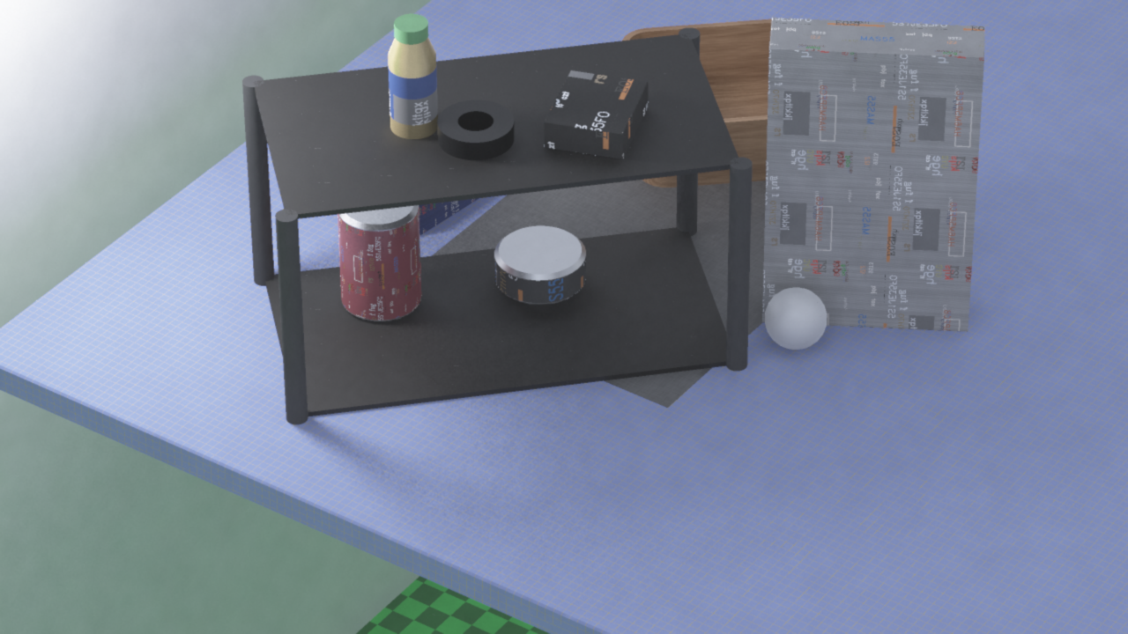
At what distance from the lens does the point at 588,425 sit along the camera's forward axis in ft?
13.050

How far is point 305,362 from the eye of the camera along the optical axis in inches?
159.31

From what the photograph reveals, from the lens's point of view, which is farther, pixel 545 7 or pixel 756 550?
pixel 545 7

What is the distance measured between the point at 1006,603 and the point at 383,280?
2.200ft

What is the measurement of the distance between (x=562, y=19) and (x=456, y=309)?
1.680 feet

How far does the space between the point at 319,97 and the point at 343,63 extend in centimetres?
61.5

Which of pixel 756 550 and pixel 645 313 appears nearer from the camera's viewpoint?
pixel 756 550

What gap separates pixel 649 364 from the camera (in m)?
4.041

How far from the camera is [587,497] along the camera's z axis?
3896 mm

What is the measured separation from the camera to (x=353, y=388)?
4014mm

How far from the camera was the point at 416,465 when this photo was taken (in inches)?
154.85

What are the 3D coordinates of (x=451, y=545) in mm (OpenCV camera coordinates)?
(-97, 197, 3843)

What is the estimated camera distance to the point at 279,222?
385.1 centimetres

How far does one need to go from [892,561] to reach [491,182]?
1.579 ft

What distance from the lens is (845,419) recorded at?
3.983m

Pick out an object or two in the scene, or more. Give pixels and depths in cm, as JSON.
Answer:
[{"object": "can", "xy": [380, 262], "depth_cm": 405.1}]

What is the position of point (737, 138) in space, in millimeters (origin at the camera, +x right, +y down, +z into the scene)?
(165, -170, 4252)
